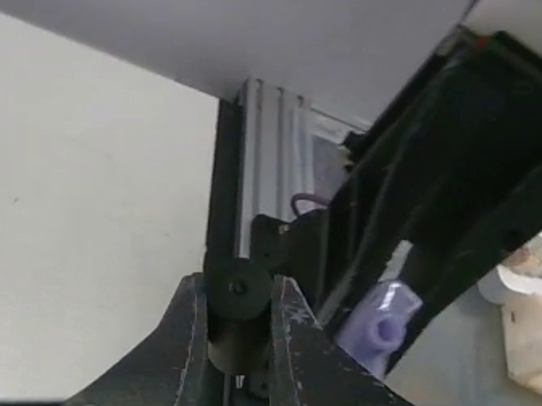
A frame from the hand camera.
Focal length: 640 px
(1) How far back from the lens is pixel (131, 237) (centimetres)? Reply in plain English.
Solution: The distance from the camera to pixel (131, 237) comes out to 58.6 centimetres.
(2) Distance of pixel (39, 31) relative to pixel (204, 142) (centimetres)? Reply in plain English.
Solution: Pixel (204, 142) and pixel (39, 31) sit about 20.9 centimetres from each other.
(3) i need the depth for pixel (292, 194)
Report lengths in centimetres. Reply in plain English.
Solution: The camera sees pixel (292, 194) at a depth of 72.3 centimetres.
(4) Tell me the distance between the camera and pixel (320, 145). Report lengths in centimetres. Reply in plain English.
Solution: The distance from the camera to pixel (320, 145) is 79.0 centimetres.
